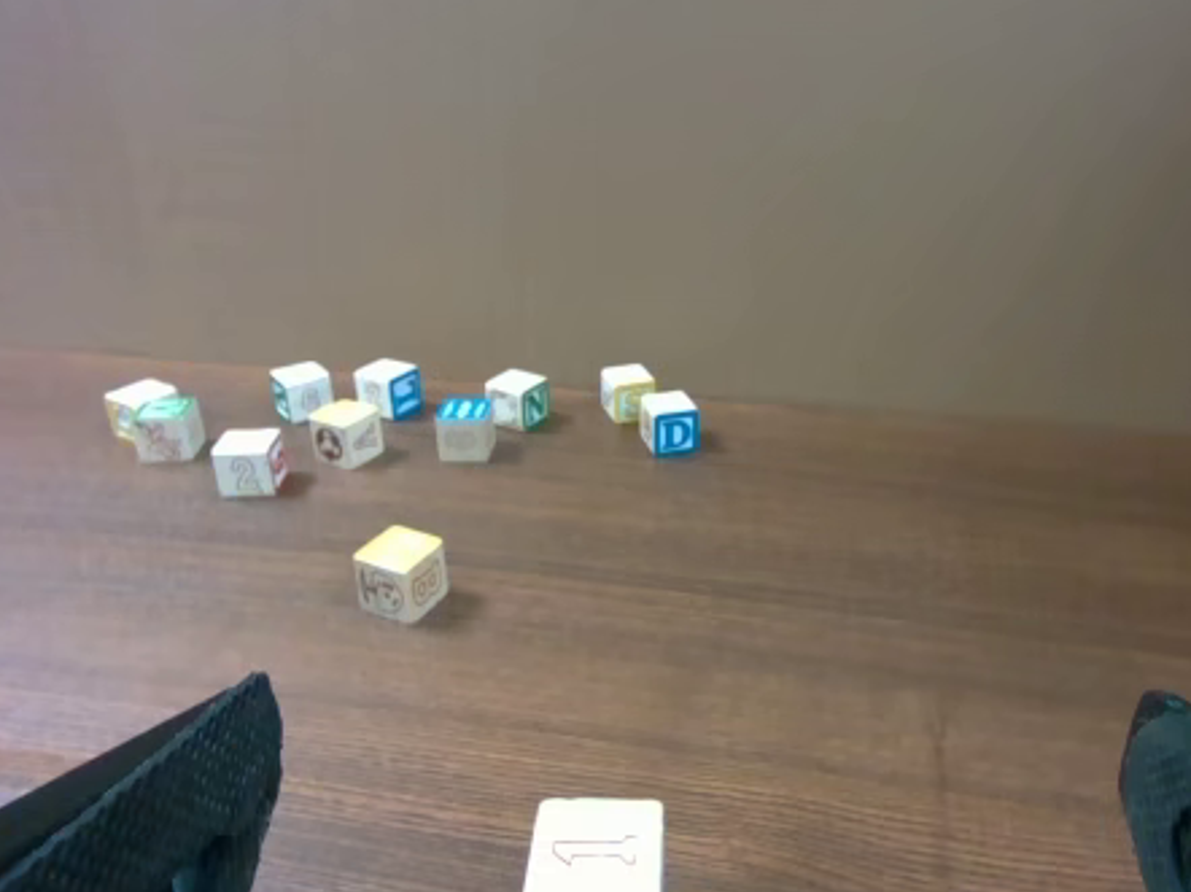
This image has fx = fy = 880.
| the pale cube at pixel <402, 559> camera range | 0.40 metres. |
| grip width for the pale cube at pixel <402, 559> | 0.04 metres. |
